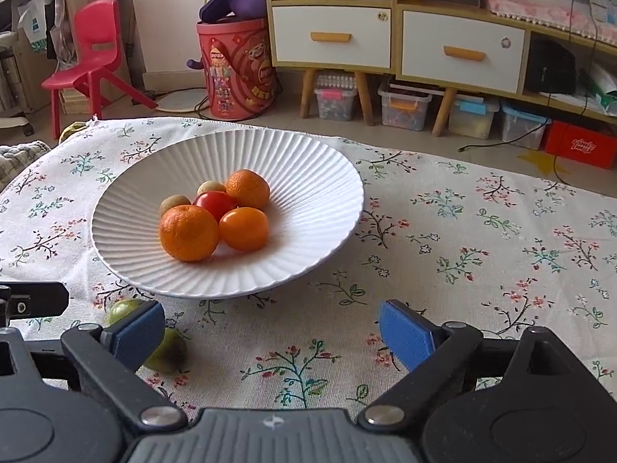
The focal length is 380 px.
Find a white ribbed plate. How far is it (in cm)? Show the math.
Position in the image: (315, 205)
Opposite edges: (93, 243), (362, 185)
Apparent size = sqrt((362 - 93)**2 + (243 - 185)**2) = 275 px
Physical size ~ 19.9 cm
Depth = focal length * physical size / apparent size = 380 * 19.9 / 275 = 27.5 cm
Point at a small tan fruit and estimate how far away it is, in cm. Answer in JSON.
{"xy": [205, 186], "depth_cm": 31.4}
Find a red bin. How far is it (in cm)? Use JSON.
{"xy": [239, 74], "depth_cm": 119.7}
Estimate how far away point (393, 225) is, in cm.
30.2
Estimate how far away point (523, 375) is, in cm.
6.0
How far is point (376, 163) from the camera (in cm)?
37.4
